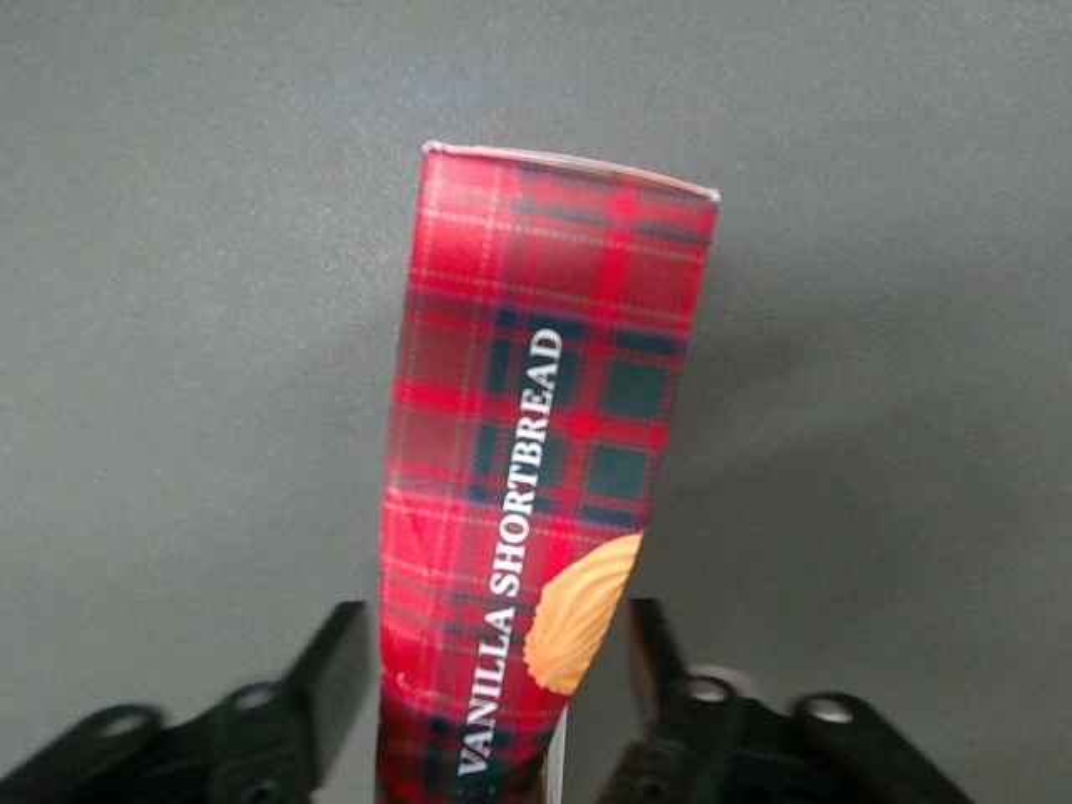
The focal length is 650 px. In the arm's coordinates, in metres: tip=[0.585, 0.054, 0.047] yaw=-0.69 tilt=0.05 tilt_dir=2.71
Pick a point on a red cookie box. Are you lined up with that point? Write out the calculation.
Red cookie box: at (540, 486)
Going straight down, the gripper lands at: (492, 618)
Offset right in the picture ≈ 0.016 m
Offset up in the picture ≈ 0.052 m
Picture right, in the arm's axes = (cos(yaw), sin(yaw)) = (cos(-0.69), sin(-0.69)) = (0.771, -0.637)
Picture up, in the arm's axes = (-sin(yaw), cos(yaw)) = (0.637, 0.771)
Move = offset right × picture right + offset up × picture up = 0.016 × (0.771, -0.637) + 0.052 × (0.637, 0.771) = (0.045, 0.030) m
Goal = tip + move = (0.585, 0.054) + (0.045, 0.030) = (0.630, 0.084) m
Distance to move = √(0.045² + 0.030²) = 0.054 m
Lined up (within 0.02 m)? 0.054 ≥ 0.02, so no
